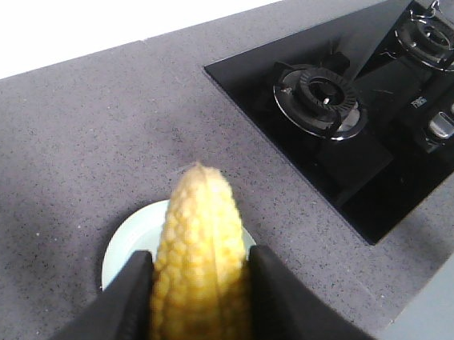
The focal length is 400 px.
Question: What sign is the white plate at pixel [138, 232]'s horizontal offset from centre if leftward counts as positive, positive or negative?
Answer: positive

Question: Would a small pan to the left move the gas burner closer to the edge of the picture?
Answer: yes

